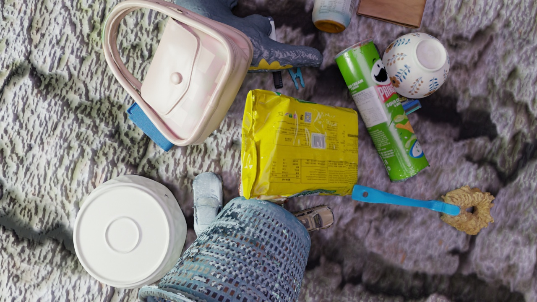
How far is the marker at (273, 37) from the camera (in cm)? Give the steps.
Opposite edges: (269, 16), (278, 88)
Actual size parallel to the image plane: about 13.1 cm
Size in the image = sqrt((278 - 269)^2 + (88 - 16)^2) = 73 px
Focal length: about 380 px
Distance = focal length * actual size / size in the image = 380 * 13.1 / 73 = 68.2 cm
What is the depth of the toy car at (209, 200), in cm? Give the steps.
Opposite edges: (196, 175), (198, 236)
Actual size parallel to the image plane: about 10.8 cm
Size in the image = sqrt((198 - 196)^2 + (236 - 175)^2) = 61 px
Distance = focal length * actual size / size in the image = 380 * 10.8 / 61 = 67.3 cm
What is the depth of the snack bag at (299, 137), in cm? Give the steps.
Opposite edges: (241, 144), (358, 144)
Actual size parallel to the image plane: about 18.1 cm
Size in the image = 358 - 241 = 117 px
Distance = focal length * actual size / size in the image = 380 * 18.1 / 117 = 58.8 cm
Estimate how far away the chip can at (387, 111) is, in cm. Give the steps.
Opposite edges: (352, 45), (412, 176)
Actual size parallel to the image plane: about 24.2 cm
Size in the image = sqrt((412 - 352)^2 + (176 - 45)^2) = 144 px
Distance = focal length * actual size / size in the image = 380 * 24.2 / 144 = 63.9 cm
